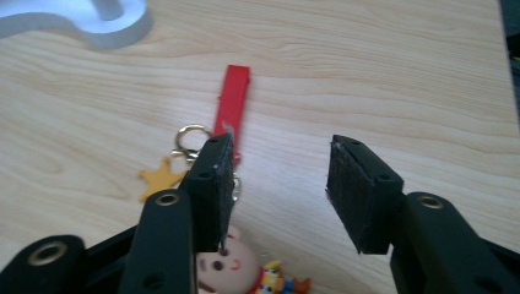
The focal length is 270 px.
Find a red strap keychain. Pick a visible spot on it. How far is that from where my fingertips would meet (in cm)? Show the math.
Where the fingertips would meet: pixel (280, 162), depth: about 11.2 cm
Red strap keychain: pixel (233, 107), depth: about 17.8 cm
Forward = object depth - fingertip depth = 17.8 - 11.2 = 6.6 cm
Right of the fingertips: about -2.6 cm
Down from the fingertips: about -3.3 cm
Distance = sqrt(forward^2 + right^2 + down^2) = sqrt(6.6^2 + (-2.6)^2 + (-3.3)^2) = 7.8 cm
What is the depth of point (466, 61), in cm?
21.6
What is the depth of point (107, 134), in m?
0.178
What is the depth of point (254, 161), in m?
0.169
